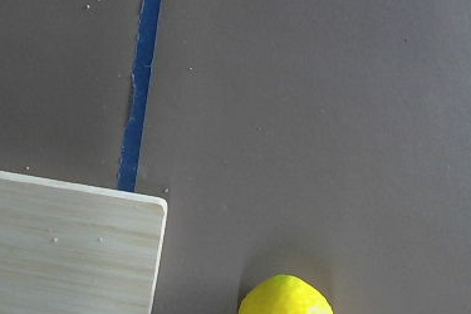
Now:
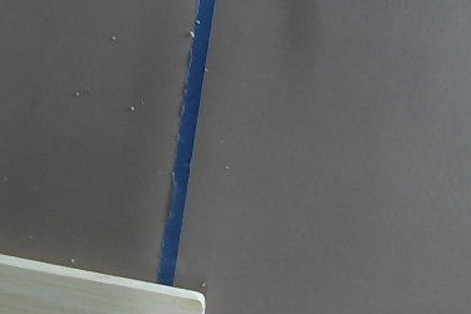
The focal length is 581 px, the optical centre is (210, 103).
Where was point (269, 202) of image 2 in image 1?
[234, 105]
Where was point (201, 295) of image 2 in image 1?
[163, 201]
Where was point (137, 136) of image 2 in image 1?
[93, 35]
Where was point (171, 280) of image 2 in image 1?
[132, 186]
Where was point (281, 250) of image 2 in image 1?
[247, 154]
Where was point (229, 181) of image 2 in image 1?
[192, 83]
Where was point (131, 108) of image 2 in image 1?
[86, 6]
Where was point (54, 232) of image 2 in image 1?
[7, 139]
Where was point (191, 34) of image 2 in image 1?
out of view
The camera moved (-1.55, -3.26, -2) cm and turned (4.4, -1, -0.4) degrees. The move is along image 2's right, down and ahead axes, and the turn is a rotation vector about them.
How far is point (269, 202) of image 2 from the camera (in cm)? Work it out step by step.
Same point in image 1: (234, 105)
Lens distortion: small
With the camera's turn undone = (234, 105) rotated by (-4.4, 1, 0.4) degrees = (244, 150)
Disparity in y = 150 - 202 = -52 px
Pixels from centre = 150 - 103 = 47 px
Depth = (focal length * move down - pixels from centre * move ahead) / disparity = (581 * (-3.26) - 47 * (-2)) / (-52) = (-1894.06 - (-94)) / (-52) = -1800.06 / (-52) = 34.6 cm
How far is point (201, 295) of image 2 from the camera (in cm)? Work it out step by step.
Same point in image 1: (163, 201)
Lens distortion: small
With the camera's turn undone = (163, 201) rotated by (-4.4, 1, 0.4) degrees = (172, 247)
Disparity in y = 247 - 295 = -48 px
Pixels from centre = 247 - 103 = 144 px
Depth = (focal length * move down - pixels from centre * move ahead) / disparity = (581 * (-3.26) - 144 * (-2)) / (-48) = (-1894.06 - (-288)) / (-48) = -1606.06 / (-48) = 33.5 cm
